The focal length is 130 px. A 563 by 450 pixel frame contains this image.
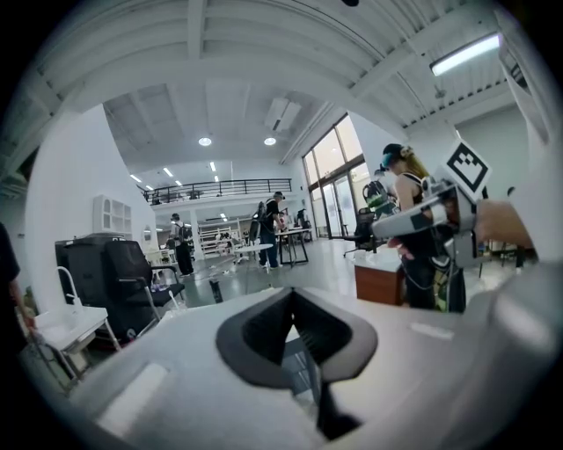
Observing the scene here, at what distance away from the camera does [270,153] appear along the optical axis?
6925mm

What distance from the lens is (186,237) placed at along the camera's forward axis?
298.1 cm

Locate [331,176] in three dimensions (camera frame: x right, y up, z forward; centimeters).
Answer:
(172.5, 188.4, 512.8)

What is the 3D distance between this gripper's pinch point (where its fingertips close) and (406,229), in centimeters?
15.7

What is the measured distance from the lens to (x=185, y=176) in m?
6.488

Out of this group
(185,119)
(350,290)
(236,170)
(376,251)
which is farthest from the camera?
(236,170)

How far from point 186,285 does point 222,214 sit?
4.737m

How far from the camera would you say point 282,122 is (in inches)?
190.15

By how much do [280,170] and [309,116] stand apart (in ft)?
10.732

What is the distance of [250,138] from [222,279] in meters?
6.589

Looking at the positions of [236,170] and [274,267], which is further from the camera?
[236,170]

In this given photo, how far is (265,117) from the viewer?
16.149 ft

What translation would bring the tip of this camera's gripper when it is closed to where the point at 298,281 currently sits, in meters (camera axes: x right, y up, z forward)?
(0.146, -0.893, 1.883)

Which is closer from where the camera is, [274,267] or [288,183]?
[274,267]

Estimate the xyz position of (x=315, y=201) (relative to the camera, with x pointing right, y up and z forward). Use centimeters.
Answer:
(132.2, 102.8, 651.5)

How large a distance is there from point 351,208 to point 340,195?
739 millimetres

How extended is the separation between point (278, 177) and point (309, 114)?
3.594 metres

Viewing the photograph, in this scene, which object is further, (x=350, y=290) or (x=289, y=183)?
(x=289, y=183)

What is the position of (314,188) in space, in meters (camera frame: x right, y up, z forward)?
(1.258, 1.664, 6.359)

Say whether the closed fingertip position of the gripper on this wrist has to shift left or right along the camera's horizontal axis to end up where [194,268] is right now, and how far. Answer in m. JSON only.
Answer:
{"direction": "left", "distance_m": 3.061}

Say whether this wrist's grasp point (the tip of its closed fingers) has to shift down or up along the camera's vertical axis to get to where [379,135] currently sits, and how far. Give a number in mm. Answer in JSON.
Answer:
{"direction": "up", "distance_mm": 2333}

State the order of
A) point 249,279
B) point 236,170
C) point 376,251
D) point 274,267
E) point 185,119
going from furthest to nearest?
point 236,170, point 185,119, point 274,267, point 249,279, point 376,251

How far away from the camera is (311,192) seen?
6.648m

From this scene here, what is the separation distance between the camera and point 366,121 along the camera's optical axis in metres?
2.915

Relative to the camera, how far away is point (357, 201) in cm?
428.9

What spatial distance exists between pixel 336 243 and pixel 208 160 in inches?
278.18

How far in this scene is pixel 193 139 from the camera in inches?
197.58
